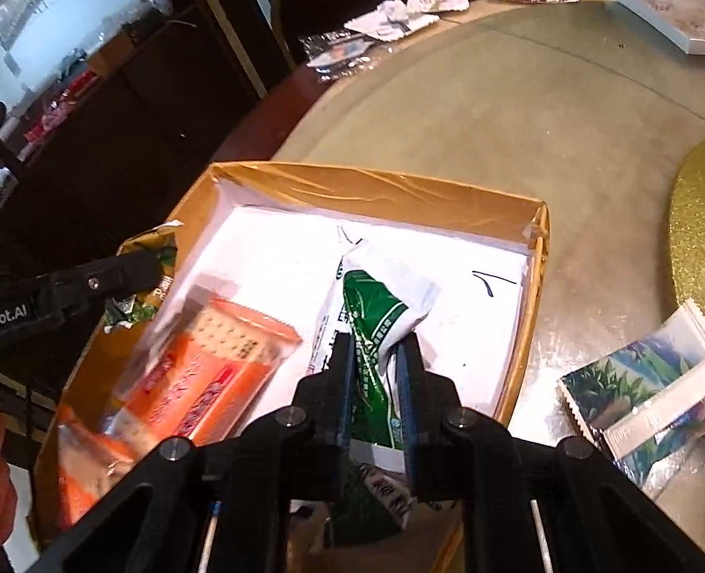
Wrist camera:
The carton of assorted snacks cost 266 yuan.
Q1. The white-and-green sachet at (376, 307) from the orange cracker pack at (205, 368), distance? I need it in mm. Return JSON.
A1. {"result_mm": 107}

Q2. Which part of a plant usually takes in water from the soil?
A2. The roots

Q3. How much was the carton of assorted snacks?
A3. 266 yuan

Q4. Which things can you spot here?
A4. I can spot a shallow box, orange cracker packs, green and white packets, a black gripper and a table.

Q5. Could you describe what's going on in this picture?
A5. A black gripper is reaching into a shallow box of packaged snacks on a table, with its jaws around a green and white packet.

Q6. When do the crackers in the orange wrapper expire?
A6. I can't tell from the photo.

